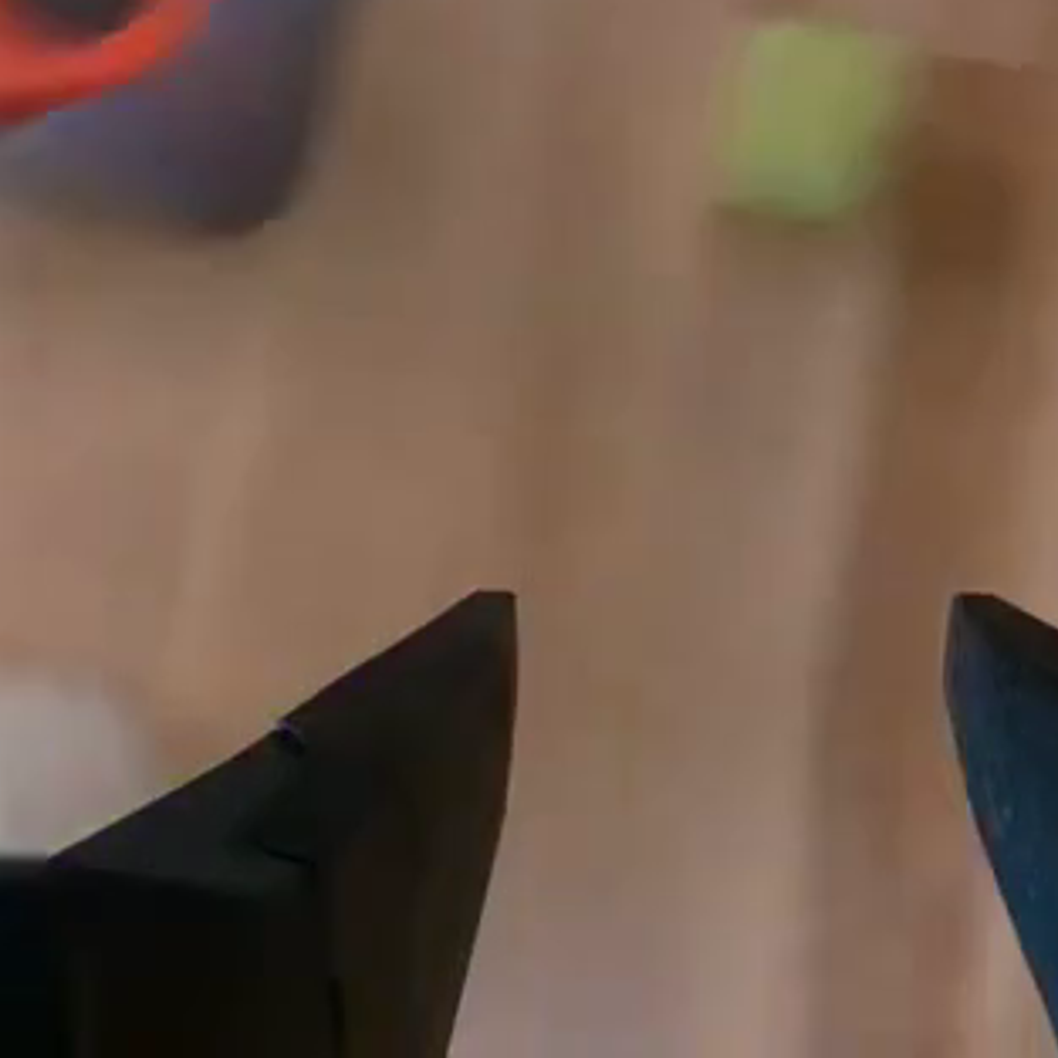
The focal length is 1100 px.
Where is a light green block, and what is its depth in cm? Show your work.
Position in the image: (826, 76)
Opposite edges: (734, 107), (890, 138)
Size in pixels = √((890 - 734)² + (138 - 107)²) = 159 px
Real size ≈ 3.3 cm
Depth = focal length · real size / size in pixels = 1100 · 3.3 / 159 = 22.8 cm
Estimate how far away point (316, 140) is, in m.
0.256
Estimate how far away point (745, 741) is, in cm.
24.0
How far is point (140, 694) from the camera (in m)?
0.240
